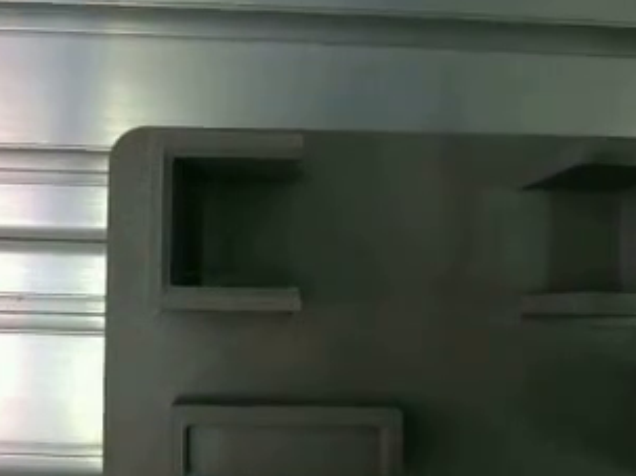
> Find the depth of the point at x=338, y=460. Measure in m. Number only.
0.203
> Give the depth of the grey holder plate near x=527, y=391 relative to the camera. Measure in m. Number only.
0.221
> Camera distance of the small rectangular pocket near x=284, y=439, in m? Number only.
0.202
